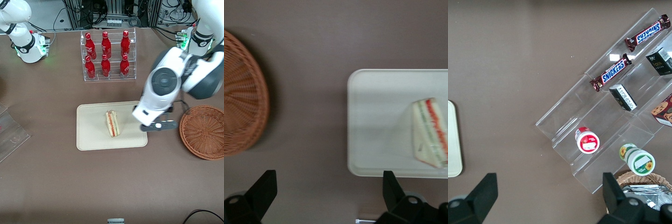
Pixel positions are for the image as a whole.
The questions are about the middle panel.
Q: Horizontally speaking, is the cream tray near 380,121 right of the tool tip?
A: Yep.
Q: Horizontally speaking, is the sandwich near 433,132 right of the tool tip?
A: Yep.
Q: What advance is still needed to bring the fingertips level with the cream tray near 380,121? Answer in a sentence.
A: Ignoring sideways offset, the cream tray near 380,121 is ahead of the fingertips along the tool axis by 0.260 m.
Q: Forward gap along the gripper's axis between gripper tips and the sandwich near 433,132? Answer in a sentence.
A: For the fingertips to be even with the sandwich near 433,132, the arm must advance 0.188 m.
